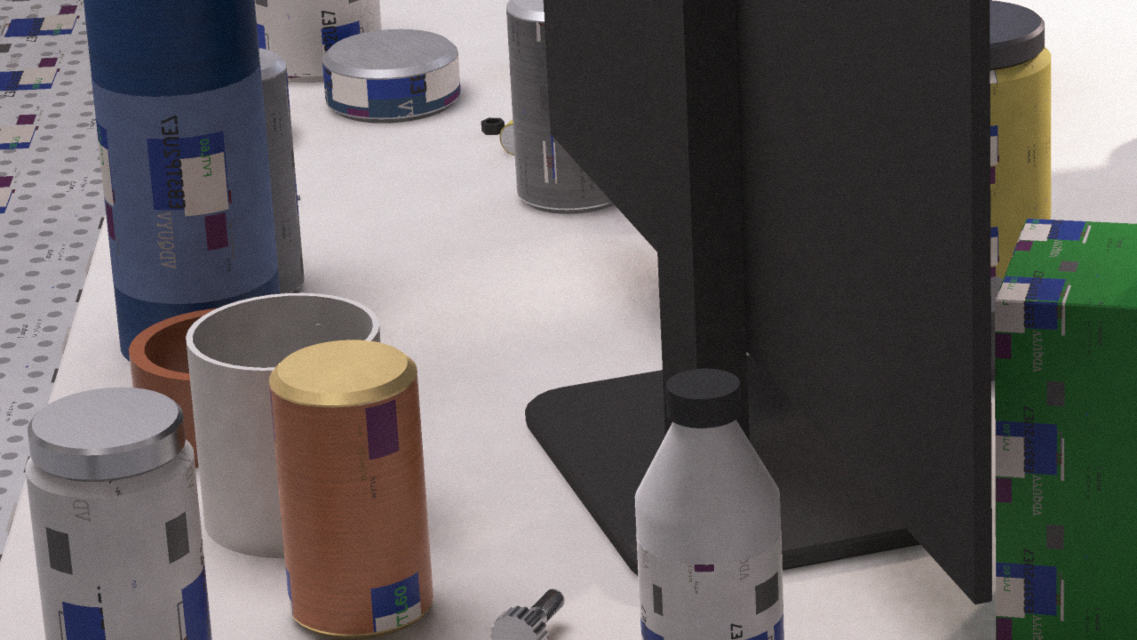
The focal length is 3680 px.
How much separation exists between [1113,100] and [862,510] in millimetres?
601

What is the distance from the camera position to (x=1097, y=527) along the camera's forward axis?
62.06 inches

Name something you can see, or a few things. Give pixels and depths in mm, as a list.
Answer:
- nut (492, 125): 2247 mm

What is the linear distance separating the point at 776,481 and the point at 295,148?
22.85 inches

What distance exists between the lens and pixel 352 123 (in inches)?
89.85

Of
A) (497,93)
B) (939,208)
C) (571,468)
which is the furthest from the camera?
(497,93)

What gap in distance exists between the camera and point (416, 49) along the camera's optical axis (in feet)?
7.537

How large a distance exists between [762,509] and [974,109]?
0.191 meters

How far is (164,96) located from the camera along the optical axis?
1.879 m

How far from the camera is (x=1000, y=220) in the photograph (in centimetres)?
194.5

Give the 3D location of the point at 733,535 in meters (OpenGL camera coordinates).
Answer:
(0.067, -0.087, -1.489)

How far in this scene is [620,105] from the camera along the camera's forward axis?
6.207 ft

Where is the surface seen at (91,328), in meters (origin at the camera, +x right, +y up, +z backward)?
(-0.259, -0.005, -2.003)

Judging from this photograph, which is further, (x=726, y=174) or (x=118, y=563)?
(x=726, y=174)

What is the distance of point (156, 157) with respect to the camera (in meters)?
1.893

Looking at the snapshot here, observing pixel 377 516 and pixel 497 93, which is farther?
pixel 497 93

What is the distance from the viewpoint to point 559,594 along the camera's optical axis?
1.656 meters

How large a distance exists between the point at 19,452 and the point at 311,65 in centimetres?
122.1
